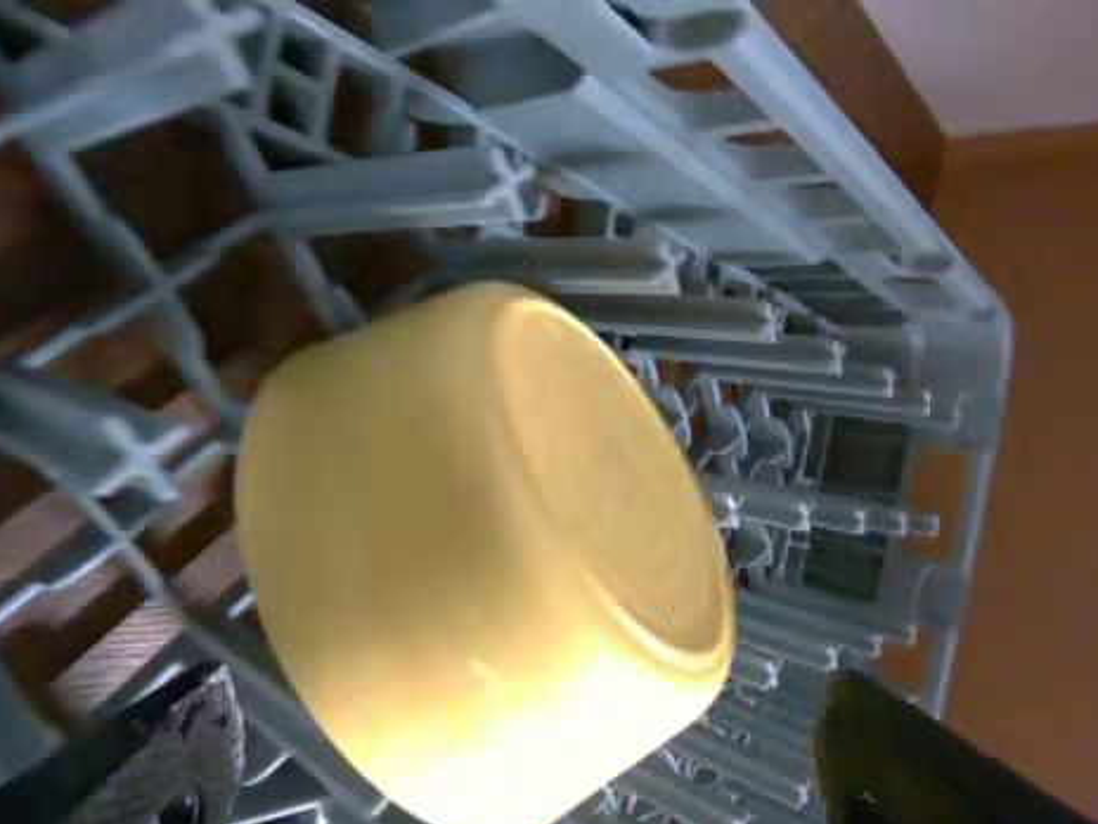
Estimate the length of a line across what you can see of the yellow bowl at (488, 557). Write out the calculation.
Physical size ≈ 10.1 cm
Opposite edges: (350, 335), (610, 778)
Size in pixels = √((610 − 350)² + (778 − 335)²) = 514 px
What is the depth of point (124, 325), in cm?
17.2
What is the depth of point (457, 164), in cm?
15.5
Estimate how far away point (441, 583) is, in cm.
12.6
